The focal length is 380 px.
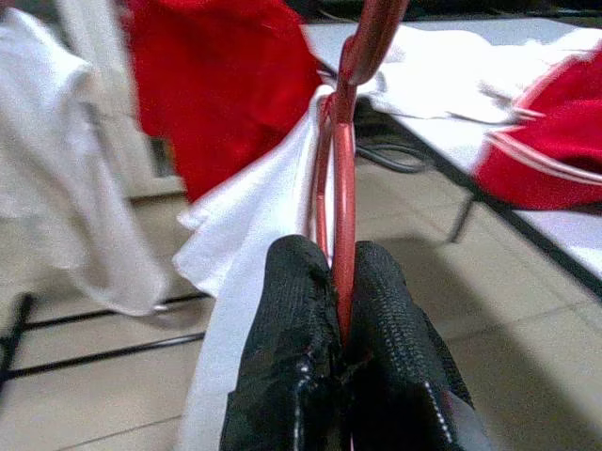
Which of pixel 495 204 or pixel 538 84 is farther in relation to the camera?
pixel 538 84

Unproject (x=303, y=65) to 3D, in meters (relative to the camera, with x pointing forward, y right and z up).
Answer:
(0.575, 0.004, 0.242)

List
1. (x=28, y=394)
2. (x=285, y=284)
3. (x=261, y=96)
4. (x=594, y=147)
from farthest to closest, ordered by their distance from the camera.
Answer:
(x=28, y=394)
(x=261, y=96)
(x=594, y=147)
(x=285, y=284)

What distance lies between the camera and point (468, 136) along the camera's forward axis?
38.1 cm

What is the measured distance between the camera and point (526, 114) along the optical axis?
394mm

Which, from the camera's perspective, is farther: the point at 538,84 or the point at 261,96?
the point at 261,96

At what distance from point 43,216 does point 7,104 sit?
7.50 inches

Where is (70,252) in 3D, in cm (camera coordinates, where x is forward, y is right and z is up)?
(71.1, -43.7, -5.5)

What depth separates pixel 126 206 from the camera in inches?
27.04

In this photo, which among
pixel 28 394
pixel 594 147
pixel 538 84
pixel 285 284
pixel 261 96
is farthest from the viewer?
pixel 28 394

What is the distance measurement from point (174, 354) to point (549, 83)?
0.93 metres

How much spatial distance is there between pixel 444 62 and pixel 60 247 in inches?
27.81

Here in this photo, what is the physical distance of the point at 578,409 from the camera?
2.795 ft

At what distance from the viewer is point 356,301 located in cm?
7.1

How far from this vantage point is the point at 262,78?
0.60 m

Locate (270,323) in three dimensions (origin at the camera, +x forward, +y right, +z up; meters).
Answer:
(0.064, -0.005, -0.017)

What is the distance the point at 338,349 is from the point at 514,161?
0.27 meters

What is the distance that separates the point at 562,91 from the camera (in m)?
0.40

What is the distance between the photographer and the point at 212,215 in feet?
1.15

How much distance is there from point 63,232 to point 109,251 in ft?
0.35

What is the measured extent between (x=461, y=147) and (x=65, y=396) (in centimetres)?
96.4

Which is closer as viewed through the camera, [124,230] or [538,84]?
[538,84]

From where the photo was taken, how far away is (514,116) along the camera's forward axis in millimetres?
418
